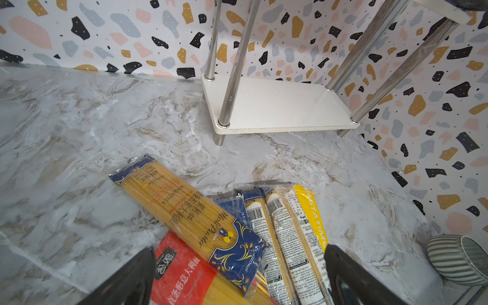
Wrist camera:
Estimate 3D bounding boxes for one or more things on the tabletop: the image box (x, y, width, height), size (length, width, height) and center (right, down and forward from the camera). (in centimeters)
yellow pasta package: [110, 155, 159, 141], [28.0, 7.3, 6.2], [-9.8, 9.9, 29.2] cm

